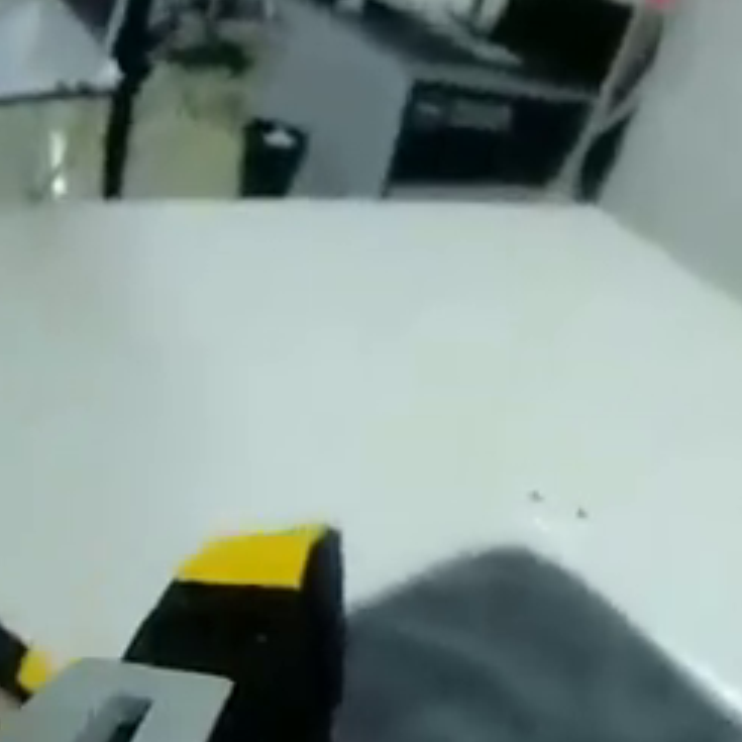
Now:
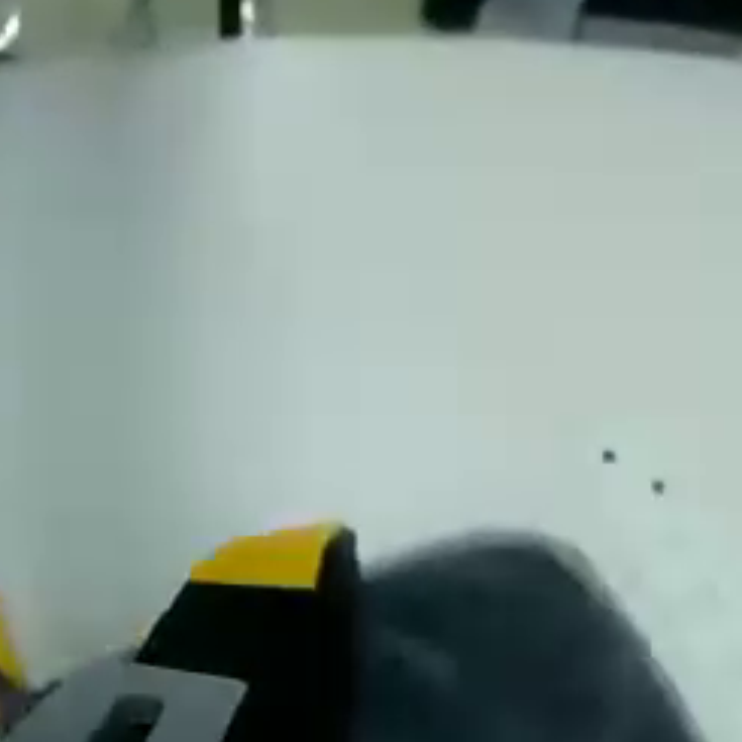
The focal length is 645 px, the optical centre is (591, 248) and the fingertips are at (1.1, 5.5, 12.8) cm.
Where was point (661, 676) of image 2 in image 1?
[648, 635]
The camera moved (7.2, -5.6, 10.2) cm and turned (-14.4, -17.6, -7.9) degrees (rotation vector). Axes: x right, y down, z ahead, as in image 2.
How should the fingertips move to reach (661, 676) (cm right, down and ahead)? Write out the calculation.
Match in image 1: (648, 635)
Lens distortion: too large to triangulate
Depth by eye: about 25.5 cm
Right of the camera: about 3.3 cm
Down from the camera: about 20.3 cm
Offset = (right, down, depth) - fingertips = (3.3, 20.3, 25.5) - (1.1, 5.5, 12.8) = (2.2, 14.8, 12.7) cm
Between the fingers? no
